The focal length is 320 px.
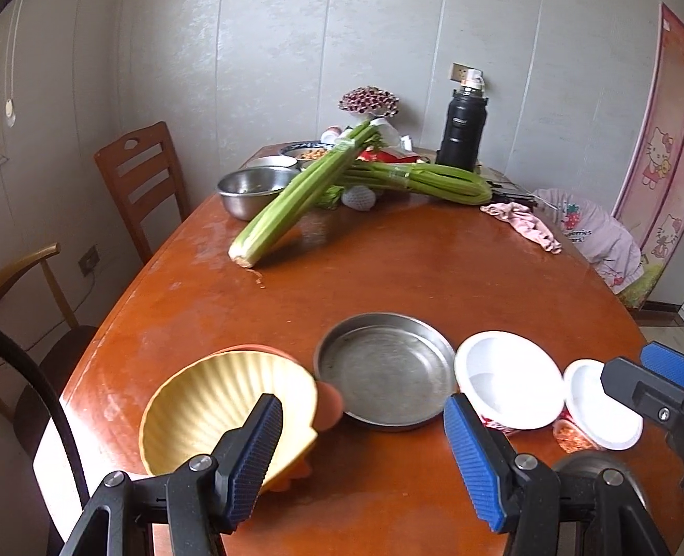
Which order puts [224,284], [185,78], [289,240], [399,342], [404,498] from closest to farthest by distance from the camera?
[404,498] < [399,342] < [224,284] < [289,240] < [185,78]

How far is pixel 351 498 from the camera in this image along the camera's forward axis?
0.199 metres

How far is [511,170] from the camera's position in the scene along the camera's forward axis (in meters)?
1.171

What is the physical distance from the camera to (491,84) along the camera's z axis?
962 millimetres

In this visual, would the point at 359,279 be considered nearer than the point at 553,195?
Yes

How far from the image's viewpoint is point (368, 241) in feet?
1.674

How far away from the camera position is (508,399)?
267mm

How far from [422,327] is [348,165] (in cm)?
35.2

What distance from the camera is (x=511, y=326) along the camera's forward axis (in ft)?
1.201

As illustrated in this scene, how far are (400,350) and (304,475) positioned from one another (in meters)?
0.171

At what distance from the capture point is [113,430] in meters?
0.222

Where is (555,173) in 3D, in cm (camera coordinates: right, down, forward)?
(94.6, -51.3, 115.3)

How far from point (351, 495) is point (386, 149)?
0.683 metres

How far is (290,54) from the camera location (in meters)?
0.927

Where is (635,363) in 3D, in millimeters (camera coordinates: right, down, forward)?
(121, 31, 86)

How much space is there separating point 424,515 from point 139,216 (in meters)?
1.140

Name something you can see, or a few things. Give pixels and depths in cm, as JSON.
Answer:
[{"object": "shell dish", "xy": [219, 410], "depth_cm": 24.3}, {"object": "orange plate", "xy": [328, 406], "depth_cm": 23.8}, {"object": "steel pan", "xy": [388, 369], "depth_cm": 30.3}]
